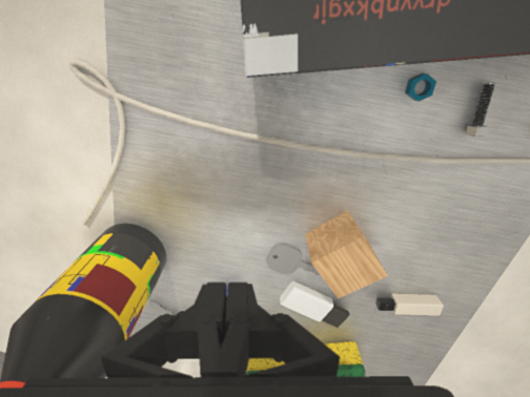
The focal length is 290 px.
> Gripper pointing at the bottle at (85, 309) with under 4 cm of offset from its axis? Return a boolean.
False
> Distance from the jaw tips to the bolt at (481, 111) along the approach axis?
7.0 cm.
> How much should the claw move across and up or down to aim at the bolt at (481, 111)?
14.4 cm to the right, 7.4 cm up.
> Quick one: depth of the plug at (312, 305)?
23.3 cm.
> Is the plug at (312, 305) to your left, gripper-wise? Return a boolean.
False
